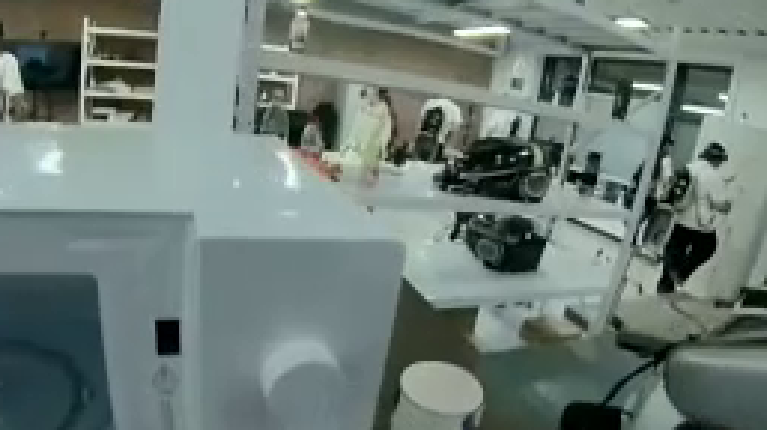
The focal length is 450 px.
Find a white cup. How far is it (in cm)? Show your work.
Position in the image: (440, 398)
Endpoints: (395, 407), (481, 407)
Apparent span = 481 - 395 = 86 px
Physical span: about 6.7 cm
Depth = focal length * physical span / apparent span = 450 * 6.7 / 86 = 35.1 cm
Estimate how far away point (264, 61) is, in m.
1.204
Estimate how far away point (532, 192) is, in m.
1.727
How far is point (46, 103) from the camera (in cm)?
428.5
